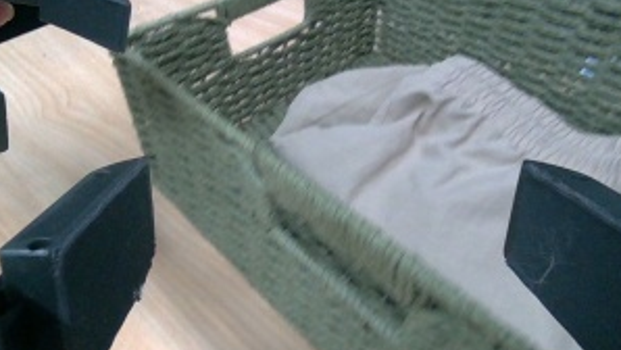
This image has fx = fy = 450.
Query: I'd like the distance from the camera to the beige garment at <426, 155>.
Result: about 0.315 m
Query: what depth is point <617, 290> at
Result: about 0.071 m
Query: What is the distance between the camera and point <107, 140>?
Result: about 0.388 m
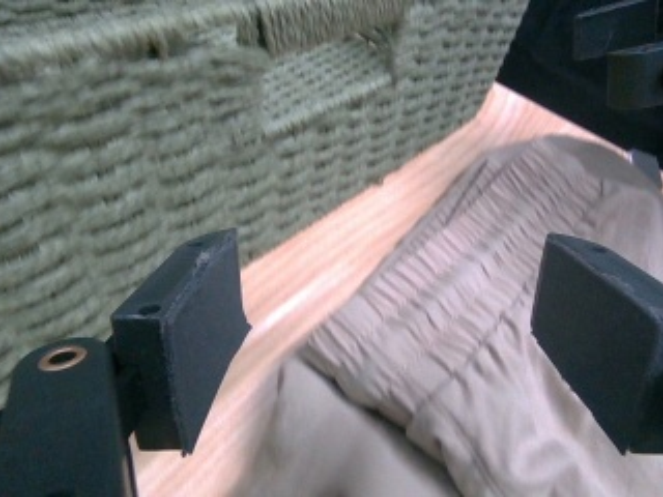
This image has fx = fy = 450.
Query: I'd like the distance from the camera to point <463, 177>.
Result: about 0.293 m
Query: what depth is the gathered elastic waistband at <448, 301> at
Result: about 0.225 m
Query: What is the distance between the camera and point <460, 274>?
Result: about 0.238 m
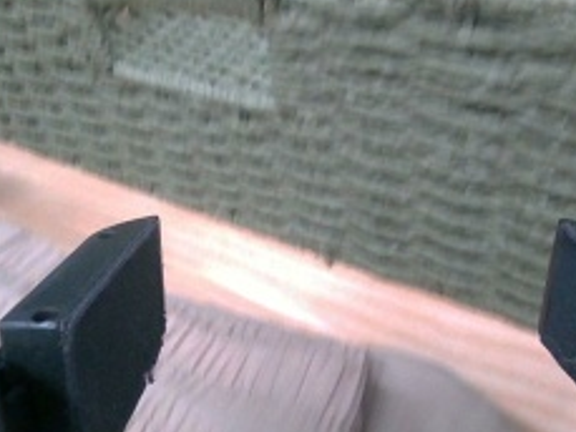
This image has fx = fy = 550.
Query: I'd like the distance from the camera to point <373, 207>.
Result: about 0.189 m
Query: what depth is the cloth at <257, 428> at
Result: about 0.183 m
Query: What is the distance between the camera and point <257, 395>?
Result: about 0.191 m
